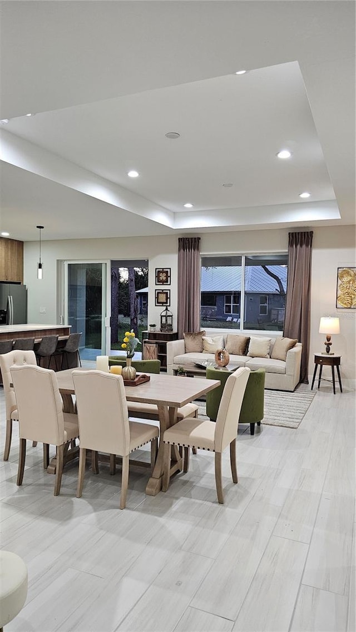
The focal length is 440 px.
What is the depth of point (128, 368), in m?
3.600
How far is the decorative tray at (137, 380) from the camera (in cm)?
363.9
